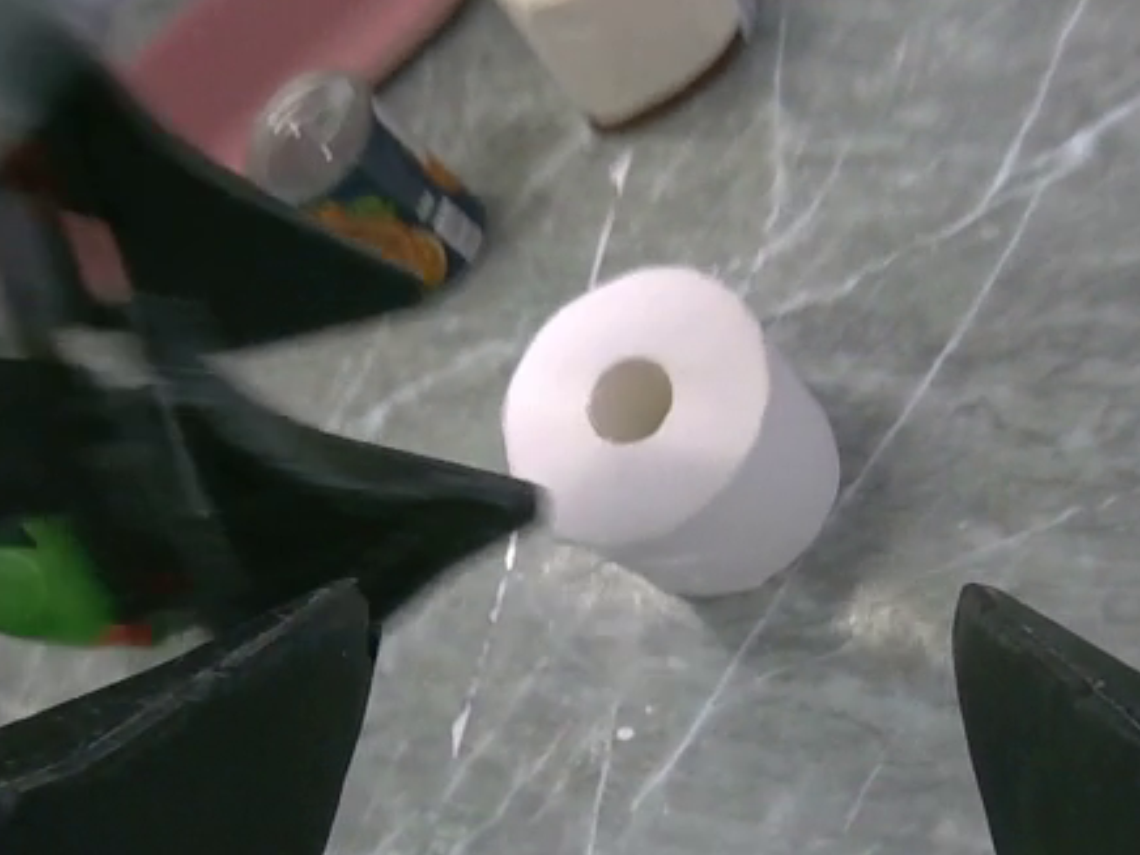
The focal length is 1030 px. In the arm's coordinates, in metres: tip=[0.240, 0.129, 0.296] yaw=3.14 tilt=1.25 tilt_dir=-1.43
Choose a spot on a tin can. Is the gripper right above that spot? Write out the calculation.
Tin can: pixel (322, 147)
Going straight down, the gripper lands at: (979, 767)
Error right in the picture ≈ -0.261 m
Error up in the picture ≈ 0.284 m
Picture right, in the arm's axes = (cos(yaw), sin(yaw)) = (cos(3.14), sin(3.14)) = (-1.000, 0.002)
Picture up, in the arm's axes = (-sin(yaw), cos(yaw)) = (-0.002, -1.000)
Move = error right · picture right + error up · picture up = -0.261 · (-1.000, 0.002) + 0.284 · (-0.002, -1.000) = (0.260, -0.285) m
Goal = tip + move = (0.240, 0.129) + (0.260, -0.285) = (0.500, -0.156) m
Length of the move = √(0.260² + (-0.285)²) = 0.386 m
Lined up (within 0.02 m)? 0.386 ≥ 0.02, so no
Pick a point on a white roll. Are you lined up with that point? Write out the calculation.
White roll: pixel (678, 448)
Going straight down, the gripper lands at: (979, 767)
Error right in the picture ≈ -0.080 m
Error up in the picture ≈ 0.106 m
Picture right, in the arm's axes = (cos(yaw), sin(yaw)) = (cos(3.14), sin(3.14)) = (-1.000, 0.002)
Picture up, in the arm's axes = (-sin(yaw), cos(yaw)) = (-0.002, -1.000)
Move = error right · picture right + error up · picture up = -0.080 · (-1.000, 0.002) + 0.106 · (-0.002, -1.000) = (0.080, -0.106) m
Goal = tip + move = (0.240, 0.129) + (0.080, -0.106) = (0.320, 0.023) m
Length of the move = √(0.080² + (-0.106)²) = 0.133 m
Lined up (within 0.02 m)? 0.133 ≥ 0.02, so no
